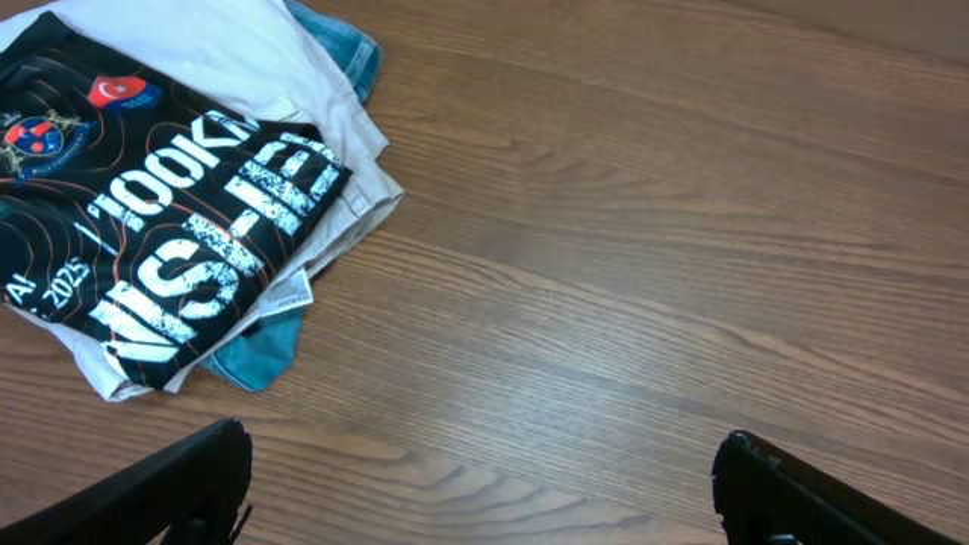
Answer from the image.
Prompt: Give the straight-line distance between the cloth at column 233, row 47 and the tool tip. Give it in cm. Format: JSON
Response: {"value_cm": 37.1}

